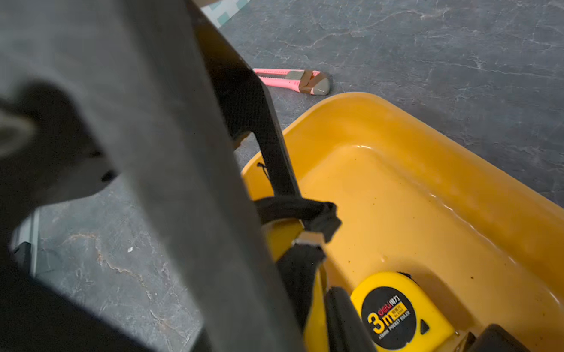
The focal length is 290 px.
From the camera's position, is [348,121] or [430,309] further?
[348,121]

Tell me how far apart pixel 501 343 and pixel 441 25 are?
334mm

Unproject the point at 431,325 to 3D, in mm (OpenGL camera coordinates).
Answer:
(98, -90, -198)

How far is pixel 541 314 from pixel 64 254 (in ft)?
1.812

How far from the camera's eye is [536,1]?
0.308 m

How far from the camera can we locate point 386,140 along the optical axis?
288mm

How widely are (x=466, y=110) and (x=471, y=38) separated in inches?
3.96

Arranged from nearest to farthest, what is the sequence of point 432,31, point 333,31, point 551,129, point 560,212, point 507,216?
point 560,212
point 507,216
point 551,129
point 432,31
point 333,31

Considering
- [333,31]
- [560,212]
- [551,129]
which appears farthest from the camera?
[333,31]

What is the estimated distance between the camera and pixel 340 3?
0.472 meters

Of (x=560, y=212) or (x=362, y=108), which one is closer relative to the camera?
(x=560, y=212)

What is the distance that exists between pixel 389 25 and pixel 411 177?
9.24 inches

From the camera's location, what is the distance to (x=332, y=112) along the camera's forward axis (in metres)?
0.285

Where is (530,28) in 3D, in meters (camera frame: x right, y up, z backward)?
(0.265, 0.147, -0.295)

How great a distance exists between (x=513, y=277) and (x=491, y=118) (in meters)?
0.136

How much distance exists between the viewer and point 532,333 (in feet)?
0.630

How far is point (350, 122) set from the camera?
0.296 meters

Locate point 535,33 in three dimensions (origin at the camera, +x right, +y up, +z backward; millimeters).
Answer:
(265, 140, -291)

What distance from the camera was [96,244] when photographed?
42.2 centimetres

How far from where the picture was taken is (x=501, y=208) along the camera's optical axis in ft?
0.666

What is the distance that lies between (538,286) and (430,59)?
239 millimetres

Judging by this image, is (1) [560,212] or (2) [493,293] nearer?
(1) [560,212]

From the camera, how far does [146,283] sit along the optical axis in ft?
1.135
